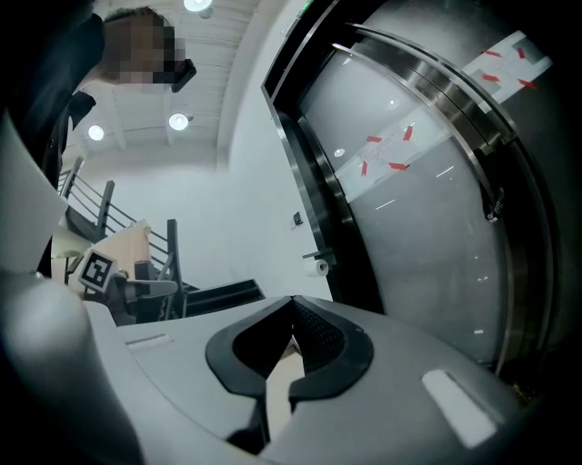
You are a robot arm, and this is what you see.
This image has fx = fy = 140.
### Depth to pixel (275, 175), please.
Depth: 1.33 meters.

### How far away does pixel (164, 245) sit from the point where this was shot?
Roughly 2.30 meters.

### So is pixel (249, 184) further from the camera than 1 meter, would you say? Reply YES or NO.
YES

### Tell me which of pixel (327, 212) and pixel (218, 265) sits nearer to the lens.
I'd say pixel (327, 212).

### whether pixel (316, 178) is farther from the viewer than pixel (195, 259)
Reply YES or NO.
NO

